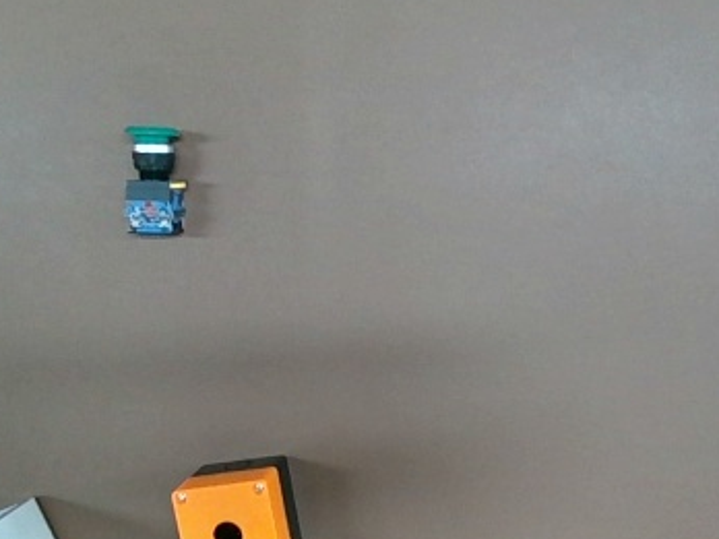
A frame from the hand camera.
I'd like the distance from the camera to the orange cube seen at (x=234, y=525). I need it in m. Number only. 0.590
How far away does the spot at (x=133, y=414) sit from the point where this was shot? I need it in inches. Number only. 25.9
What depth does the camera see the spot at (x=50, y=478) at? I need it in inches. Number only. 26.5
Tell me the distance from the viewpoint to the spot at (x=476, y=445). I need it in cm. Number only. 61.8
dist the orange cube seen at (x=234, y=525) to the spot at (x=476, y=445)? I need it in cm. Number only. 19.2
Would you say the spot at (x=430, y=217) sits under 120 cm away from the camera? yes
